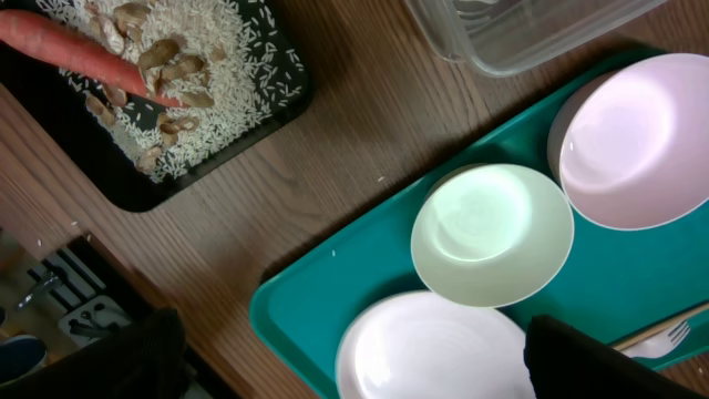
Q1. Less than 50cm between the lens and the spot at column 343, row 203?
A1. yes

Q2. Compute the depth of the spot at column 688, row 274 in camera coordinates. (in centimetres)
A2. 32.4cm

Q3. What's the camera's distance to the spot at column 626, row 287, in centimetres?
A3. 33.2cm

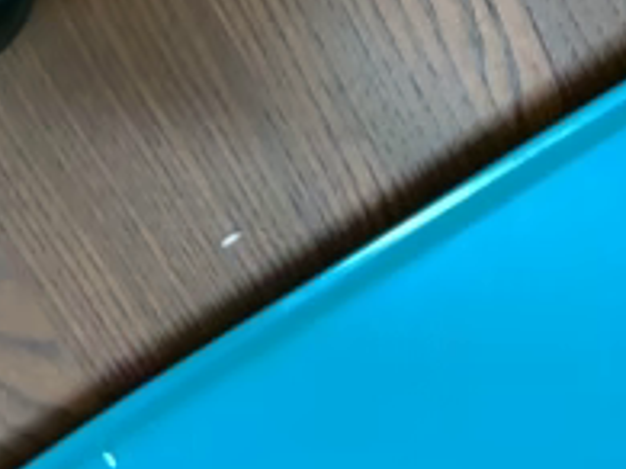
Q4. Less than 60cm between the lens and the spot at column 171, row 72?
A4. yes

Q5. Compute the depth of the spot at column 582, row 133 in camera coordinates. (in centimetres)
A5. 30.6cm

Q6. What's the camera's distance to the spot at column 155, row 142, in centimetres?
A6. 29.4cm

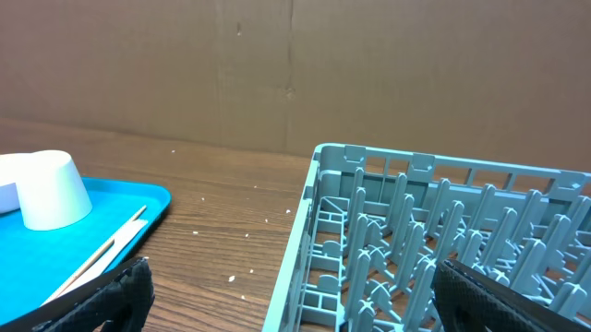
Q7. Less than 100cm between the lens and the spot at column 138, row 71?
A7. yes

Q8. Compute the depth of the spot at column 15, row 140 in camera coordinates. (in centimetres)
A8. 63.5cm

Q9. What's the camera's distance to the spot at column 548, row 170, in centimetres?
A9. 36.7cm

